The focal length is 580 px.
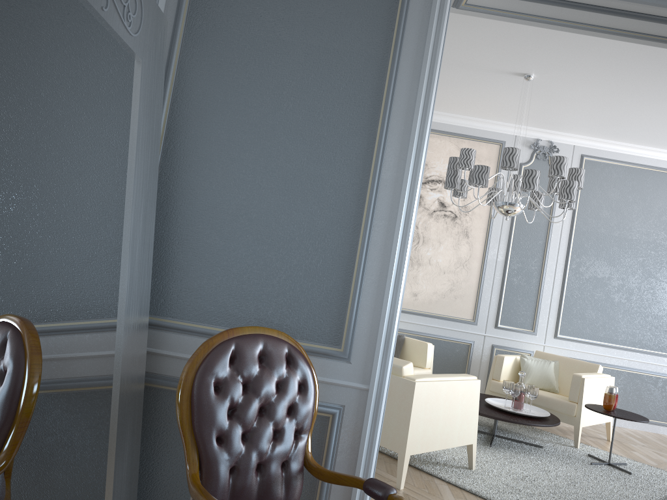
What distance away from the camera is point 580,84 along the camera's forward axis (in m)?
4.40

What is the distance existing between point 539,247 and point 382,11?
416 cm

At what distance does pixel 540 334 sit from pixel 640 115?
2.19m

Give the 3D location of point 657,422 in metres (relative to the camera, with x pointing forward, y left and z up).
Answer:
(5.60, -3.14, -1.77)

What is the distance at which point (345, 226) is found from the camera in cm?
204

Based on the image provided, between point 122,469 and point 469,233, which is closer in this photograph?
point 122,469

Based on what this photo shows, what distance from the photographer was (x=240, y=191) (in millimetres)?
2046

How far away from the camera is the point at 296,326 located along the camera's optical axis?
2024 mm

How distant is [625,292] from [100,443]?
5377 mm

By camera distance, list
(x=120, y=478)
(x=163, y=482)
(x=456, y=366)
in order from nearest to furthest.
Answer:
(x=120, y=478)
(x=163, y=482)
(x=456, y=366)

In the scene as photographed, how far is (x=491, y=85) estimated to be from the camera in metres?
4.73

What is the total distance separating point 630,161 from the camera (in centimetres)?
574

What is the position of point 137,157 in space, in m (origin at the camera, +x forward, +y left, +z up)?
(1.76, 0.60, 0.25)

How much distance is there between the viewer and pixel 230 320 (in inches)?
79.6

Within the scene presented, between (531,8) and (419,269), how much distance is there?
11.9ft

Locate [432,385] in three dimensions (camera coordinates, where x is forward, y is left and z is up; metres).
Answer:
(3.12, -0.54, -0.78)

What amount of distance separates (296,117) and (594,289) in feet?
15.1

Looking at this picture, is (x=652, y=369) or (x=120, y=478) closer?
(x=120, y=478)

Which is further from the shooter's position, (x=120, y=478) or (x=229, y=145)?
(x=229, y=145)

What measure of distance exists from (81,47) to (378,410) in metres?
1.45

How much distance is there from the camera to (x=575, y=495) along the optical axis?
10.8 ft

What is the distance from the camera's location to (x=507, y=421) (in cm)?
392

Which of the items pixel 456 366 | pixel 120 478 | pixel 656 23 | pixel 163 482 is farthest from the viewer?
pixel 456 366
